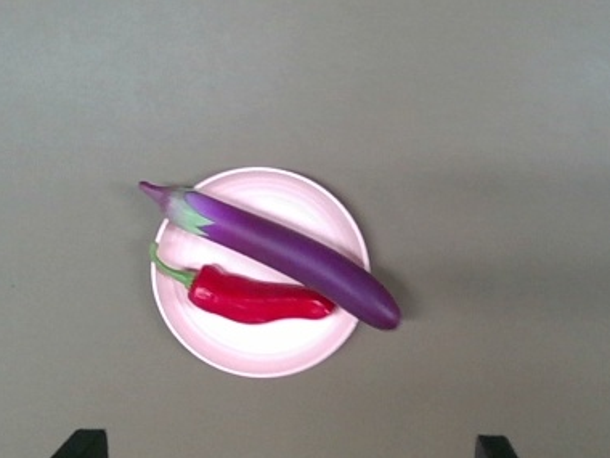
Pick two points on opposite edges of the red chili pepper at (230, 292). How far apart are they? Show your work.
Physical size: about 14.6 cm
Endpoints: (165, 274), (319, 317)
Size in pixels = sqrt((319 - 165)^2 + (317 - 274)^2) = 160 px
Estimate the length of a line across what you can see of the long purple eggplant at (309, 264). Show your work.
Physical size: about 24.8 cm
Endpoints: (145, 181), (401, 312)
Size in pixels = sqrt((401 - 145)^2 + (312 - 181)^2) = 288 px
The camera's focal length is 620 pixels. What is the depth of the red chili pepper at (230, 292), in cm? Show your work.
Depth = focal length * physical size / size in pixels = 620 * 14.6 / 160 = 56.6 cm
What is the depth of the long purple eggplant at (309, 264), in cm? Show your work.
Depth = focal length * physical size / size in pixels = 620 * 24.8 / 288 = 53.4 cm
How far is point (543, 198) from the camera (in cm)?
58.3
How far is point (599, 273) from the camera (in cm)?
59.8
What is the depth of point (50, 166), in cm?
57.1
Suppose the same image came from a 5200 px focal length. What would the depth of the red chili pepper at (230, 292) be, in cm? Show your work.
Depth = focal length * physical size / size in pixels = 5200 * 14.6 / 160 = 474.5 cm
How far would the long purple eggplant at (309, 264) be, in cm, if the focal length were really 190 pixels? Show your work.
Depth = focal length * physical size / size in pixels = 190 * 24.8 / 288 = 16.4 cm
